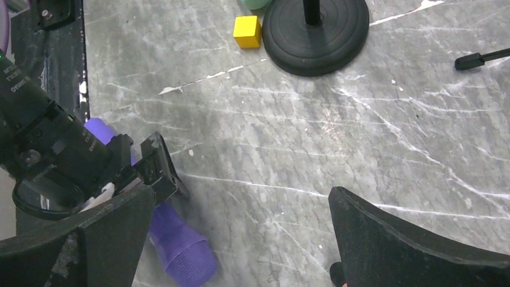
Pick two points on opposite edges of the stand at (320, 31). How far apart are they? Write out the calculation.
Real size ≈ 11.1 cm
Opposite edges: (262, 31), (367, 31)
Size in pixels = 367 - 262 = 105 px
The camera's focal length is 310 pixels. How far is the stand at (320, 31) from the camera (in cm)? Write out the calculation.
Distance from the camera = focal length · real size / size in pixels = 310 · 11.1 / 105 = 32.8 cm
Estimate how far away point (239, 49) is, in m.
0.36
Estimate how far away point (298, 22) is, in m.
0.33
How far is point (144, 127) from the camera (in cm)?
37.5
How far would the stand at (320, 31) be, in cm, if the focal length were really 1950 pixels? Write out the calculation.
Distance from the camera = focal length · real size / size in pixels = 1950 · 11.1 / 105 = 206.1 cm
